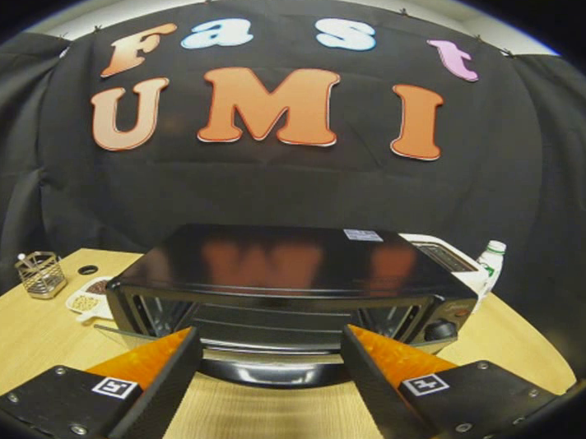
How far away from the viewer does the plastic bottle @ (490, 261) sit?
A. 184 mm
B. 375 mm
B
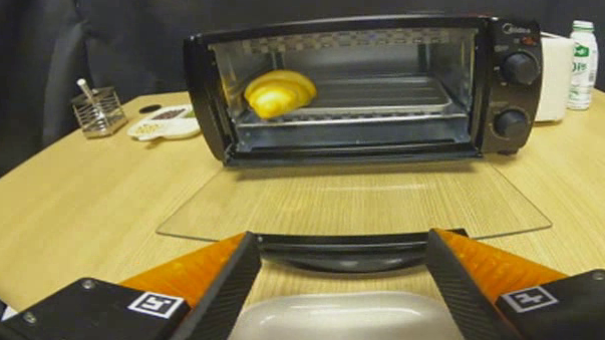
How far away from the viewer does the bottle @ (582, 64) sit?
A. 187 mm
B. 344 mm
B
